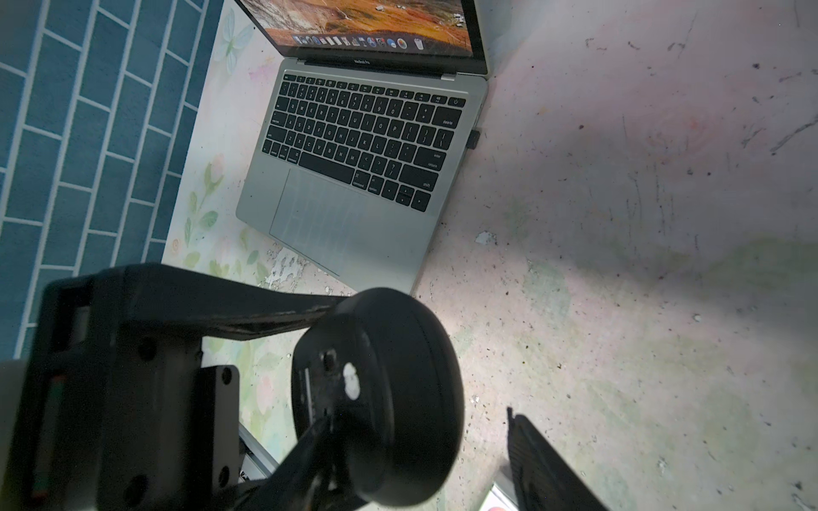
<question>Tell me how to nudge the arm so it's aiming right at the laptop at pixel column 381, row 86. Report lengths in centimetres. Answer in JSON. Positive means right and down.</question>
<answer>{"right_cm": -3.5, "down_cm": -11.0}</answer>
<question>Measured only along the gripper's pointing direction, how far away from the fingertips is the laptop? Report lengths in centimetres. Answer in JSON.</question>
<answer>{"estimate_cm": 28.7}</answer>
